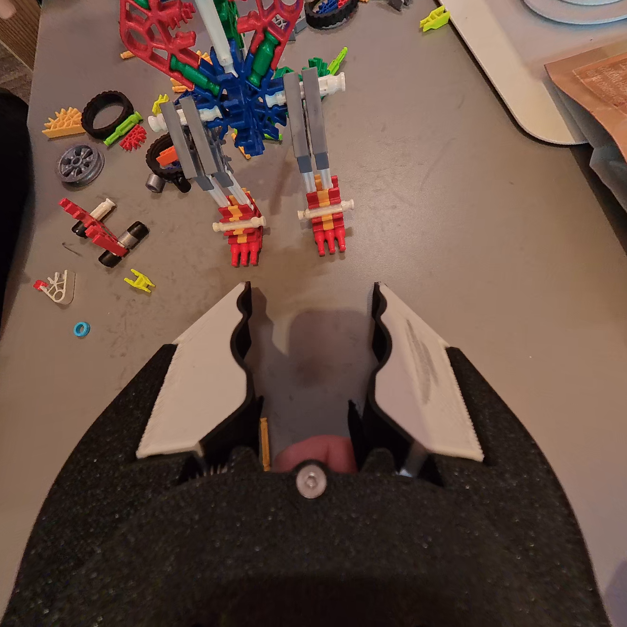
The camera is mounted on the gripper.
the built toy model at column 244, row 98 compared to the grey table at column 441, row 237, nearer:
the built toy model
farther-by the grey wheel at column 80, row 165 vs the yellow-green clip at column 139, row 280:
3.7 cm
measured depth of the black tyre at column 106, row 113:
22.9 cm
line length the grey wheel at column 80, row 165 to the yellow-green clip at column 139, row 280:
12.7 cm
